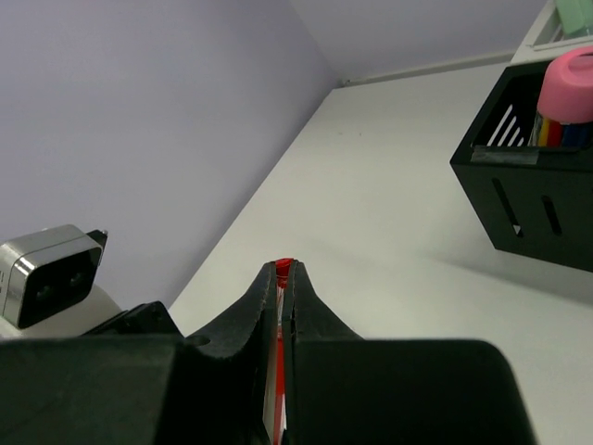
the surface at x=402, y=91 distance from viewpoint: 61.7 cm.
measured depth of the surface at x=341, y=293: 43.6 cm.
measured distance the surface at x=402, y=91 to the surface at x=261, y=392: 63.6 cm.
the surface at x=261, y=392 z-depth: 6.5 cm.
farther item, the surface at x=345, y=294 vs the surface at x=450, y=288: The surface at x=345, y=294.
